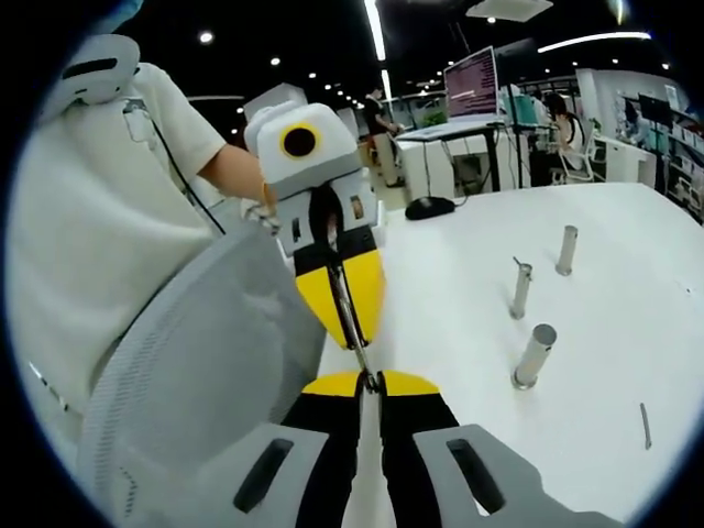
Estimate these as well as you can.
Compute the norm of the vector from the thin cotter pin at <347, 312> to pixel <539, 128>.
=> 203 centimeters
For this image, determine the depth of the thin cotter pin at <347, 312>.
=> 12 centimeters
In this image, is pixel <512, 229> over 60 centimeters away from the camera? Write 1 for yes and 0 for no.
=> 0
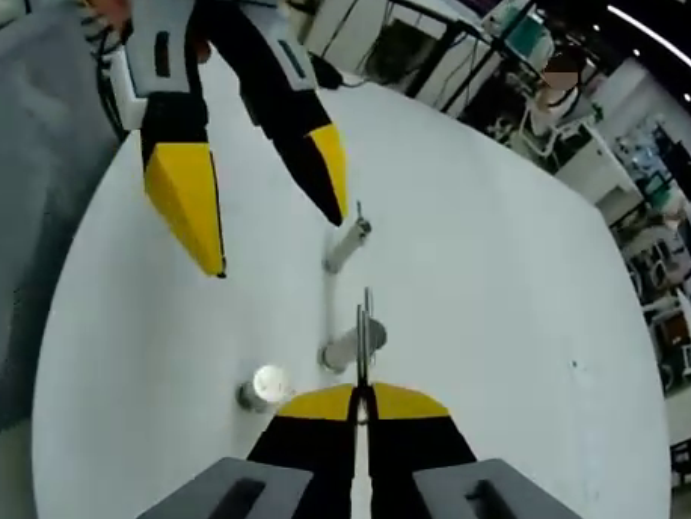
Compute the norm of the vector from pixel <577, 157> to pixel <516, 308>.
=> 355 centimeters
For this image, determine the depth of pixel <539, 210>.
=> 54 centimeters
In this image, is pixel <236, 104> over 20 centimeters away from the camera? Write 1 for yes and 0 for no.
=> 1
